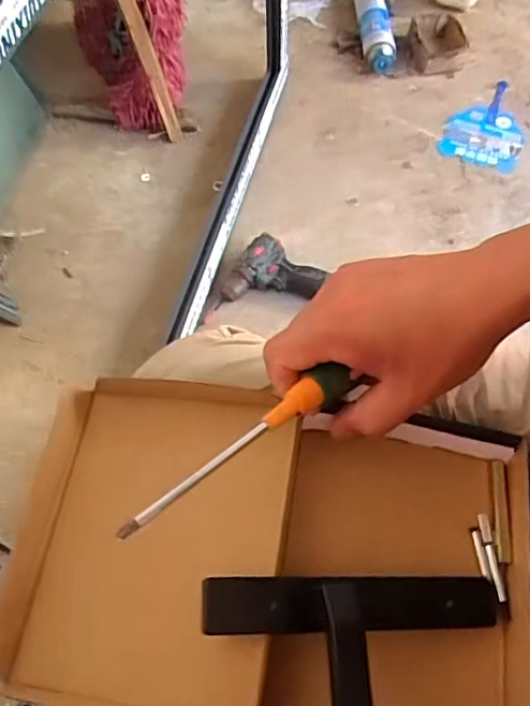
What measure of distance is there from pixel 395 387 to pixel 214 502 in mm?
129

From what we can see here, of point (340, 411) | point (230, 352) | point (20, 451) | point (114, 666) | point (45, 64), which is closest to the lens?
point (114, 666)

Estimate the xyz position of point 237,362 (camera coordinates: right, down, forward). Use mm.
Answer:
(-20, 8, 453)

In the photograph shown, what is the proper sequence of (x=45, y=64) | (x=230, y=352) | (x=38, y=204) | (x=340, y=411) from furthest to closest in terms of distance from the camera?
(x=45, y=64)
(x=38, y=204)
(x=230, y=352)
(x=340, y=411)

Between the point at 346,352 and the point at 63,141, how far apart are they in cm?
123.8

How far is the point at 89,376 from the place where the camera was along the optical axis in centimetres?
104.4

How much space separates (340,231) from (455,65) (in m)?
0.60

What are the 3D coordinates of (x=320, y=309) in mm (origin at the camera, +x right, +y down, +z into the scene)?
(31, -24, 348)

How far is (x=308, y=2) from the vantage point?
1.63 m

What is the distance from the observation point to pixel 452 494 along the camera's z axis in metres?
0.40

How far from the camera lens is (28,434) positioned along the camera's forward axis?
0.97 metres

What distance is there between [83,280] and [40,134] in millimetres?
469

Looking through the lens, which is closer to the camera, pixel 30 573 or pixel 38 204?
pixel 30 573

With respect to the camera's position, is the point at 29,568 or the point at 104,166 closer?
the point at 29,568

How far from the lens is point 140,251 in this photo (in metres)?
1.18

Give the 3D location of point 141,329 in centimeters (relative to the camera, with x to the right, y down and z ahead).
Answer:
(-22.3, -3.9, 110.0)

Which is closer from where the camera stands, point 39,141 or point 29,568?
point 29,568

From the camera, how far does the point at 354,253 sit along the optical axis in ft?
3.88

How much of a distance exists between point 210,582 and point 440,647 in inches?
5.95

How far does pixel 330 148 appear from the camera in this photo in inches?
52.47

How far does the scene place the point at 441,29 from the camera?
1.52 m

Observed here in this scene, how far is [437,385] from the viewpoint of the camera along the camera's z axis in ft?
1.13

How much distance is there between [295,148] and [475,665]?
1.14 m
